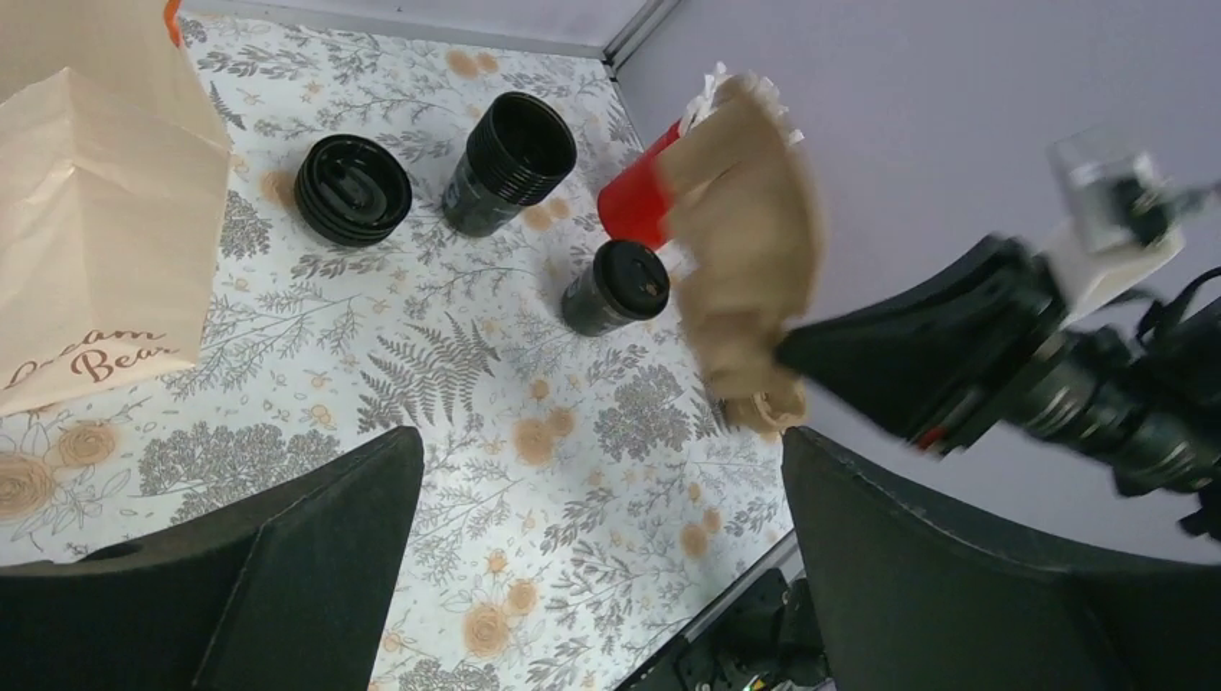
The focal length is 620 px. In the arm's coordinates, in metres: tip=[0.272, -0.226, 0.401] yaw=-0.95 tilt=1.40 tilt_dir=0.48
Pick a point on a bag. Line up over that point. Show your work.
Bag: pixel (113, 130)
Where the gripper would land: (262, 585)
Offset right in the image ≈ -0.134 m
Offset up in the image ≈ 0.134 m
Image right, in the arm's axes = (cos(yaw), sin(yaw)) = (cos(-0.95), sin(-0.95)) = (0.582, -0.813)
Image up, in the arm's axes = (-sin(yaw), cos(yaw)) = (0.813, 0.582)
Move = offset right × image right + offset up × image up = -0.134 × (0.582, -0.813) + 0.134 × (0.813, 0.582) = (0.031, 0.187) m
Target = tip + move = (0.272, -0.226) + (0.031, 0.187) = (0.303, -0.039) m
Length of the move = √(0.031² + 0.187²) = 0.190 m
Lined up before the move (within 0.02 m)? 0.190 ≥ 0.02, so no
